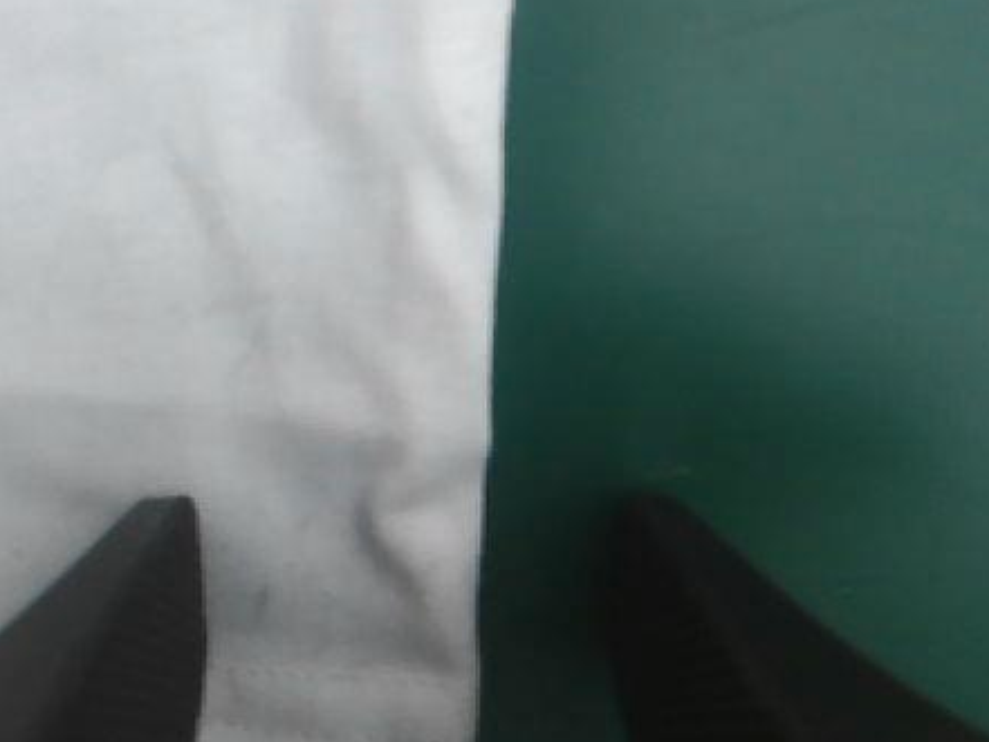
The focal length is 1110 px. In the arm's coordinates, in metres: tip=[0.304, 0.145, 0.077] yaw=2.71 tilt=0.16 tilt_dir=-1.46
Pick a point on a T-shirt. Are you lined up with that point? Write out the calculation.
T-shirt: pixel (12, 135)
Going straight down, the gripper lands at: (400, 575)
Offset right in the picture: about -0.040 m
Offset up in the picture: about 0.048 m
Picture right, in the arm's axes = (cos(yaw), sin(yaw)) = (cos(2.71), sin(2.71)) = (-0.908, 0.418)
Picture up, in the arm's axes = (-sin(yaw), cos(yaw)) = (-0.418, -0.908)
Move = offset right * picture right + offset up * picture up = -0.040 * (-0.908, 0.418) + 0.048 * (-0.418, -0.908) = (0.016, -0.060) m
Goal = tip + move = (0.304, 0.145) + (0.016, -0.060) = (0.320, 0.085) m
Length of the move = sqrt(0.016^2 + (-0.060)^2) = 0.062 m
Lined up (within 0.02 m)? 0.062 >= 0.02, so no
